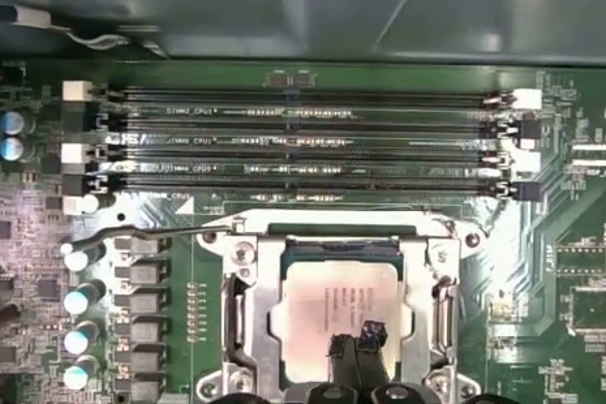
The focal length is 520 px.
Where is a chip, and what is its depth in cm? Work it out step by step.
Pixel: (331, 297)
Opposite edges: (271, 321), (400, 321)
Span in pixels = 400 - 271 = 129 px
Actual span ≈ 4.5 cm
Distance from the camera = focal length × actual span / span in pixels = 520 × 4.5 / 129 = 18.1 cm
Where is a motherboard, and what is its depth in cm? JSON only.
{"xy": [149, 236], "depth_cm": 18.0}
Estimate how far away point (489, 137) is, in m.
0.18
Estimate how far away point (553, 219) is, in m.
0.19
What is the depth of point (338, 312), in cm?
17.9
